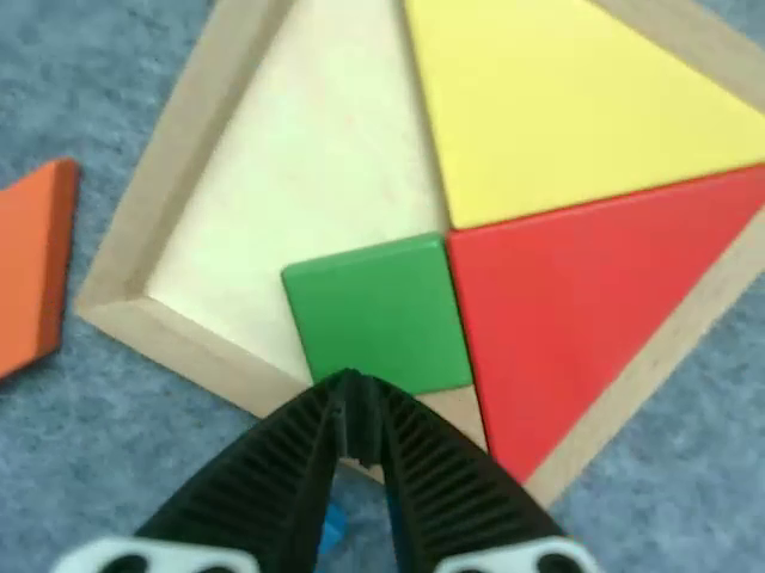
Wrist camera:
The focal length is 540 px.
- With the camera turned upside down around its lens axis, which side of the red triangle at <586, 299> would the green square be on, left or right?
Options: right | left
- right
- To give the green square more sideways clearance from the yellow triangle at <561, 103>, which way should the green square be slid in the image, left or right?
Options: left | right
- left
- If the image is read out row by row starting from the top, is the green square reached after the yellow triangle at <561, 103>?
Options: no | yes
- yes
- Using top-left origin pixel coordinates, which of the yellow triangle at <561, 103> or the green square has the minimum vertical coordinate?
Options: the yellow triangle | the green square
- the yellow triangle
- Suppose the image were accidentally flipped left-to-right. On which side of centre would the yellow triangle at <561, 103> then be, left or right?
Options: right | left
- left
